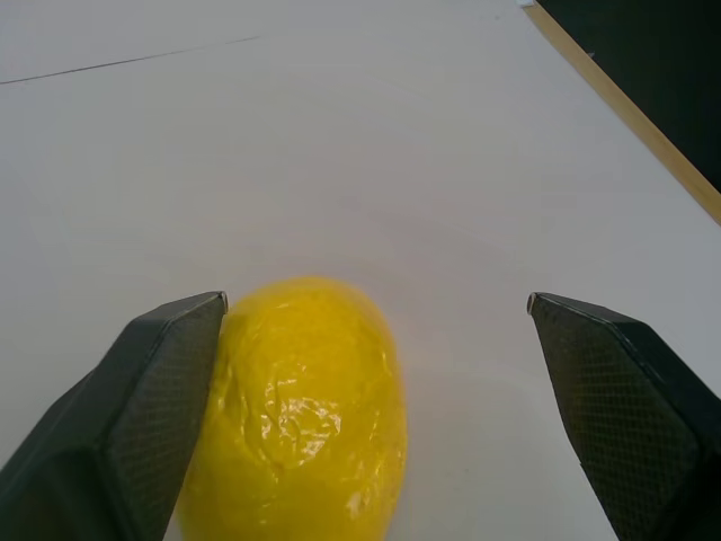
How far are the surface at x=258, y=397 and the surface at x=562, y=377 from each other? [centimetres] No need to be exact. Just the number.
6
Is the distance from the camera to the surface at x=274, y=324 greater than the distance to the surface at x=143, y=352?
yes
Give me the range from the camera to the surface at x=267, y=463. [centimetres] No need to be exact. Just the number.
8
